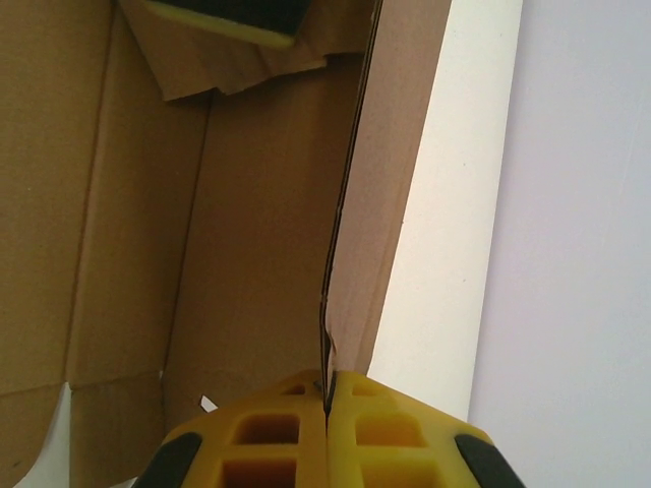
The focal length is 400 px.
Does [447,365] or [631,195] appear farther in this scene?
[447,365]

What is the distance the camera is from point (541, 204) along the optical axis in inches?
17.69

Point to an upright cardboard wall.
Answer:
[382,202]

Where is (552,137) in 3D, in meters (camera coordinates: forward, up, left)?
(0.426, 0.114, -0.244)

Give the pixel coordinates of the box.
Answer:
[255, 234]

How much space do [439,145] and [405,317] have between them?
0.15m

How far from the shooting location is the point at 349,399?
0.250 feet

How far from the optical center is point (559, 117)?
16.43 inches

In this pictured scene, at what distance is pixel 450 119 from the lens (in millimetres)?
343

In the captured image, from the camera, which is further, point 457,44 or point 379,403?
point 457,44

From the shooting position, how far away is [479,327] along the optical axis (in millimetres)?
538

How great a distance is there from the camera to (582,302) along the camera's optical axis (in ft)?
1.46

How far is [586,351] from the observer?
0.46 metres

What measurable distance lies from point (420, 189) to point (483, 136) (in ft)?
0.44

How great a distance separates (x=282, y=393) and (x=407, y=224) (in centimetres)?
25.9

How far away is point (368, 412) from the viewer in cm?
7.2

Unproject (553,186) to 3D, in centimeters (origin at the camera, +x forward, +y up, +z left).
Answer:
(43.6, 6.3, -25.0)

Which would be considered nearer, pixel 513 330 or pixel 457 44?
pixel 457 44

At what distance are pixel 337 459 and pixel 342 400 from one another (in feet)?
0.06
